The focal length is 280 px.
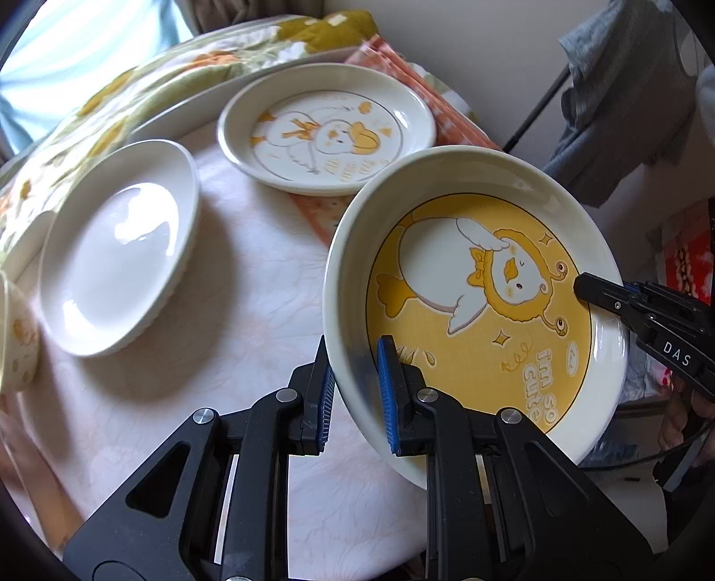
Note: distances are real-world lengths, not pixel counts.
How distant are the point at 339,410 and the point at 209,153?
0.703ft

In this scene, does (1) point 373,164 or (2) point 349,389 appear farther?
(1) point 373,164

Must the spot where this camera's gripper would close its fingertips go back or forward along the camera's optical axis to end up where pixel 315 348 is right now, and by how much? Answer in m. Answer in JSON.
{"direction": "forward", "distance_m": 0.020}

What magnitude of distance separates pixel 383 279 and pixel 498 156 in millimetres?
108

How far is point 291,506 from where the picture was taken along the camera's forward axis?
4.44 inches

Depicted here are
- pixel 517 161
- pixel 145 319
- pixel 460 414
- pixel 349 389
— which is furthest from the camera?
pixel 517 161

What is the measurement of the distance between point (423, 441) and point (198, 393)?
0.13 m

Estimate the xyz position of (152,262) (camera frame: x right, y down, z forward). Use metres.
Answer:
(-0.145, -0.008, 0.155)

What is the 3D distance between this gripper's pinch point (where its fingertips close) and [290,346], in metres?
0.04

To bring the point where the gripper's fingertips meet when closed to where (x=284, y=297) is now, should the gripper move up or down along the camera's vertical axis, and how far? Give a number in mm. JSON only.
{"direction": "up", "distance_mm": 20}

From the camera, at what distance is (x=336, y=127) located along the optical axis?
0.694 feet

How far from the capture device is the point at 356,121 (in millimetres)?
217

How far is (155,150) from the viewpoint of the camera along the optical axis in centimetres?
16.8

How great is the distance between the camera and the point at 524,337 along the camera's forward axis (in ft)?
0.44

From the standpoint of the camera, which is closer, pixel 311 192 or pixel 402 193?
pixel 402 193

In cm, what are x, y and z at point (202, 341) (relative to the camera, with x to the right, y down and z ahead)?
(-9.3, 4.1, 14.3)

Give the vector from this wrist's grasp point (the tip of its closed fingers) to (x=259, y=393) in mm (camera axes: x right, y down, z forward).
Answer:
(-55, 32, 7)

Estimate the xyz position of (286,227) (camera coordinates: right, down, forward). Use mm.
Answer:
(-47, -30, 175)

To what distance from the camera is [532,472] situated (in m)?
0.04

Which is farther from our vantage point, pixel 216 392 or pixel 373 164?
pixel 373 164

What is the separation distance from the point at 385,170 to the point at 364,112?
13.4 cm

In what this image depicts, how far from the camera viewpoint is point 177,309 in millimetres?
147

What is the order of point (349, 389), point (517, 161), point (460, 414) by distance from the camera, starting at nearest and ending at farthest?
point (460, 414) → point (349, 389) → point (517, 161)

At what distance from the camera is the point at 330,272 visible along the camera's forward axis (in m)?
0.11

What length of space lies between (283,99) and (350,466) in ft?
0.98

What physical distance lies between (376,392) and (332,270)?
54 millimetres

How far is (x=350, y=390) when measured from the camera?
9.4 cm
